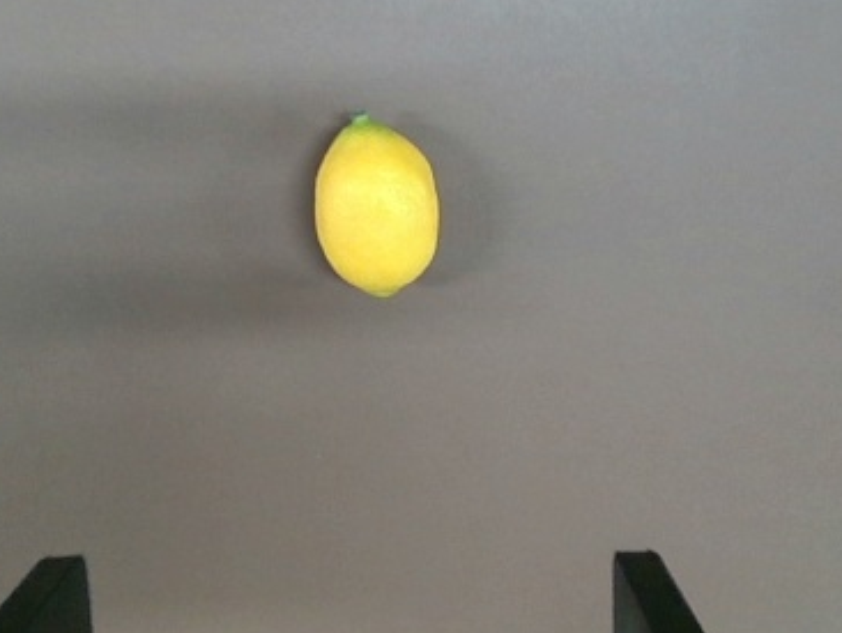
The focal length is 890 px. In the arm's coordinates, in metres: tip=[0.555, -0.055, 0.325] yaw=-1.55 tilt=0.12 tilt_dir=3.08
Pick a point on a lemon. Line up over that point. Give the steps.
Lemon: pixel (373, 206)
Where the gripper would land: (389, 232)
Error right in the image ≈ -0.008 m
Error up in the image ≈ 0.013 m
Image right, in the arm's axes = (cos(yaw), sin(yaw)) = (cos(-1.55), sin(-1.55)) = (0.021, -1.000)
Image up, in the arm's axes = (-sin(yaw), cos(yaw)) = (1.000, 0.021)
Move = error right × image right + error up × image up = -0.008 × (0.021, -1.000) + 0.013 × (1.000, 0.021) = (0.013, 0.008) m
Goal = tip + move = (0.555, -0.055) + (0.013, 0.008) = (0.568, -0.047) m
Distance to move = √(0.013² + 0.008²) = 0.015 m
Lined up to begin with (within 0.02 m)? 0.015 < 0.02, so yes
